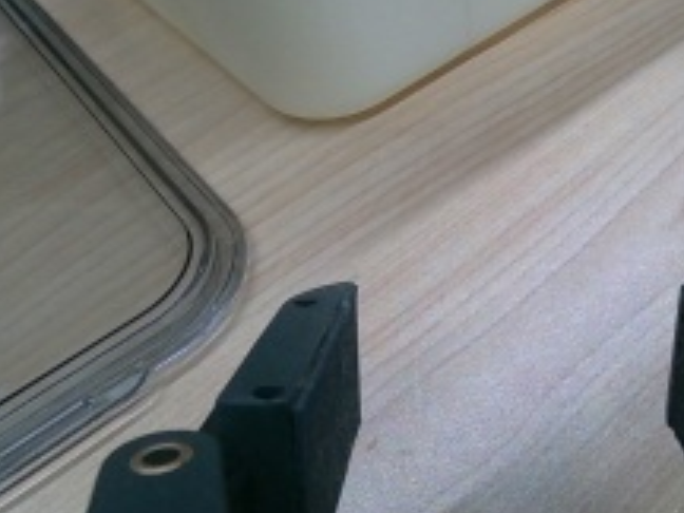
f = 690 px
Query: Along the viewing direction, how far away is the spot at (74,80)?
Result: 23.7 cm.
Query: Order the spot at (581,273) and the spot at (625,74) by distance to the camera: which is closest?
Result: The spot at (581,273).
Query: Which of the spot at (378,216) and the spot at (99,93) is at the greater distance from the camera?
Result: The spot at (99,93).
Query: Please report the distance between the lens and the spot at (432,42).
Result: 19.2 cm.
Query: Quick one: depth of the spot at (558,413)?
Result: 12.6 cm.
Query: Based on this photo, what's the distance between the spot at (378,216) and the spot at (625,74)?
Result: 8.3 cm.
